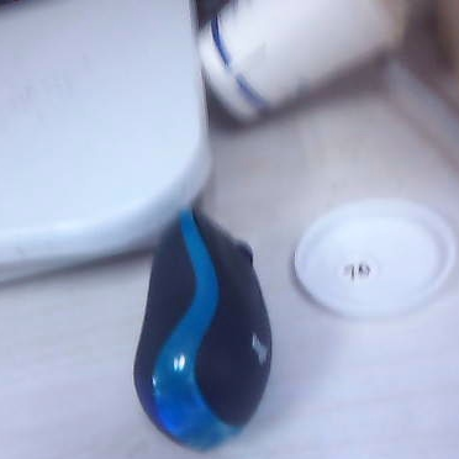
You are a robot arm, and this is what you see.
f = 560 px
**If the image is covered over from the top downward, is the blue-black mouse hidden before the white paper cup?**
No

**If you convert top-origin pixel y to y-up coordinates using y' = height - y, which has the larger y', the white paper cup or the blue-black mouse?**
The white paper cup

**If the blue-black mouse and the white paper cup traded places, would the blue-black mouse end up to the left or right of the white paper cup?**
Right

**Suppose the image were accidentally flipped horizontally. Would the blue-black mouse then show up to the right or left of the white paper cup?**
Right

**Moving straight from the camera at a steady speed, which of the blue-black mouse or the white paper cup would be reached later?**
The white paper cup

